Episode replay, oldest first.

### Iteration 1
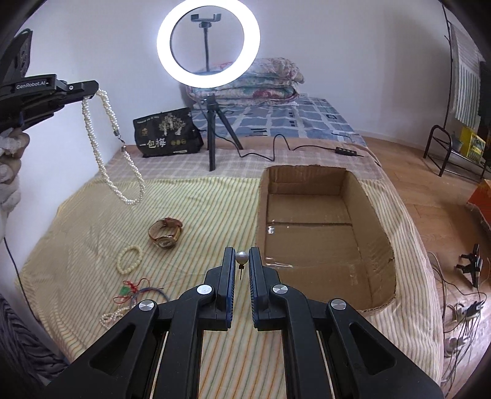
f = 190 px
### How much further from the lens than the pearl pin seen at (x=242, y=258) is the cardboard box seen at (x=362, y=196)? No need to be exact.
0.14 metres


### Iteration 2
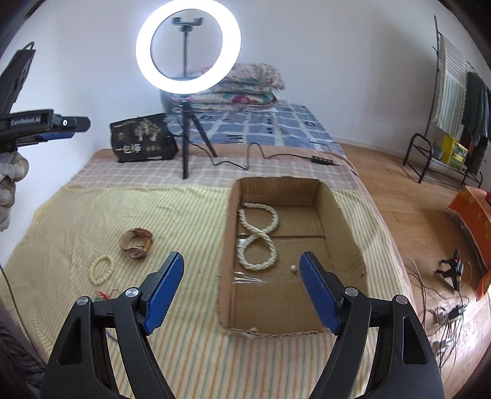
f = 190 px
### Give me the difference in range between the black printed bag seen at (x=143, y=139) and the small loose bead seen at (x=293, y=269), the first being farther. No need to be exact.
0.25 metres


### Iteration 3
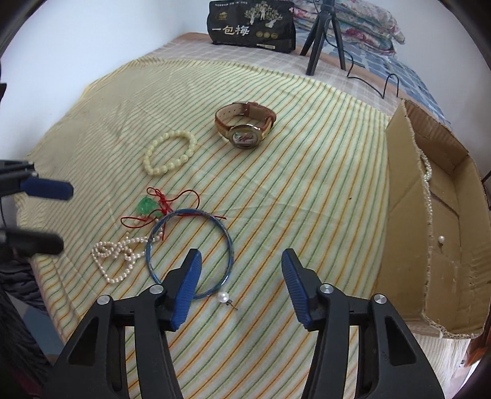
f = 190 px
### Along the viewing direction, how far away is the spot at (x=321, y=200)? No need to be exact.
0.15 metres

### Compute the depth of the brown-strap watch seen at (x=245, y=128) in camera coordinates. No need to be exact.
0.16 metres

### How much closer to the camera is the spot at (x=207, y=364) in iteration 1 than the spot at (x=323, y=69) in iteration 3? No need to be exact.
0.14 metres


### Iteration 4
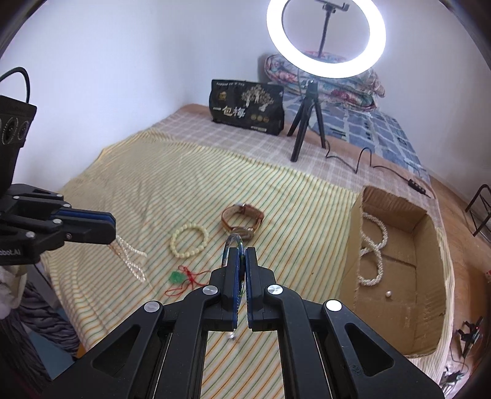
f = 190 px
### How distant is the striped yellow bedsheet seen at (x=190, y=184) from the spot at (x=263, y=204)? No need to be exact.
0.15 metres

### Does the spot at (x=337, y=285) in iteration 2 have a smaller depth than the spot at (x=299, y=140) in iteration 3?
Yes

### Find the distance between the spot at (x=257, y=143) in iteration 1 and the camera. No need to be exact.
0.58 metres

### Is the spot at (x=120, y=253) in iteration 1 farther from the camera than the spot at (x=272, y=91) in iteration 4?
No

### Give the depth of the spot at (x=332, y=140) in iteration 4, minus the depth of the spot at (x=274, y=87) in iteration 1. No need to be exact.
-0.48 metres

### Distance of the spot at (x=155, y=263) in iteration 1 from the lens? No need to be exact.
0.28 metres

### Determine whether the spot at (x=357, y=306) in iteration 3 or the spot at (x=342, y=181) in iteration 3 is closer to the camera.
The spot at (x=357, y=306) in iteration 3

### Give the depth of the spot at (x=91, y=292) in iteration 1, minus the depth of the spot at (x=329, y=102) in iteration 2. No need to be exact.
-1.12 metres

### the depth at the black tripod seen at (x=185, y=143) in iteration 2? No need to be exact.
0.45 metres

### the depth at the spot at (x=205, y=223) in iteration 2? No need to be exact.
0.34 metres

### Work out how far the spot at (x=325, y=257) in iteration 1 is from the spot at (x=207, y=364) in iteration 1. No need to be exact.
0.22 metres

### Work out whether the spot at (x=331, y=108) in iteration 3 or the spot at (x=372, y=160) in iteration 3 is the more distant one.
The spot at (x=331, y=108) in iteration 3

